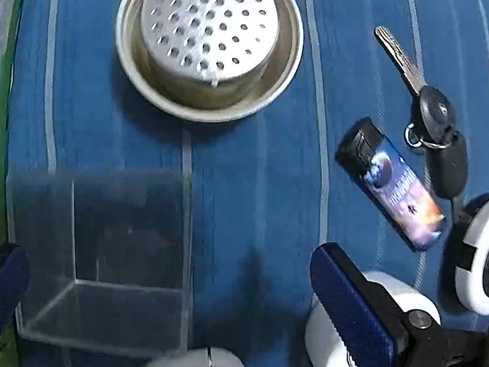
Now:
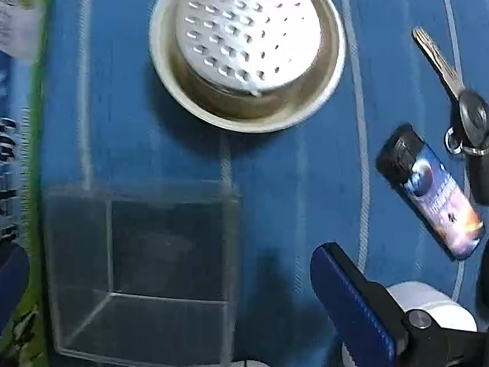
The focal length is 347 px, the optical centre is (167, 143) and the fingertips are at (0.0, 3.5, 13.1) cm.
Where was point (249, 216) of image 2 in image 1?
[209, 205]
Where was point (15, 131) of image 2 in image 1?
out of view
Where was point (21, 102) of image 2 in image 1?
out of view
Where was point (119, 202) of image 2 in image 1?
[83, 190]
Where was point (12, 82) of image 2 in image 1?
out of view
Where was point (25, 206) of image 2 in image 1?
out of view
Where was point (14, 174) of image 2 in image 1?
out of view
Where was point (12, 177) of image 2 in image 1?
out of view
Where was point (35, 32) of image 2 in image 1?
[5, 22]
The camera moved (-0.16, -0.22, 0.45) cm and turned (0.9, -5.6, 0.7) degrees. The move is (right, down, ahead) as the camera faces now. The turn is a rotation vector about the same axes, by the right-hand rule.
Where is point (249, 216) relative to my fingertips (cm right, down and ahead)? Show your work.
Match in image 1: (209, 205)
Lens distortion: small
With the camera's turn undone = (209, 205) rotated by (-0.9, 5.6, -0.7) degrees = (245, 211)
Shift in y = 211 - 216 = -5 px, too small to triangulate
Depth ~ 15.5 cm
Right of the camera ~ 3.8 cm
Down from the camera ~ 3.4 cm
From the fingertips = (right, down, depth) - fingertips = (3.8, 3.4, 15.5) - (0.0, 3.5, 13.1) = (3.8, -0.1, 2.4) cm
Would closing now pinch that exact spot? no
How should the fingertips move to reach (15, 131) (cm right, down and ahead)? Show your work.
Match in image 1: out of view, so can't triangulate
Depth ~ 14.4 cm
Right of the camera ~ -6.8 cm
Down from the camera ~ -0.5 cm
From the fingertips = (right, down, depth) - fingertips = (-6.8, -0.5, 14.4) - (0.0, 3.5, 13.1) = (-6.8, -4.0, 1.3) cm
Would closing now pinch that exact spot? no
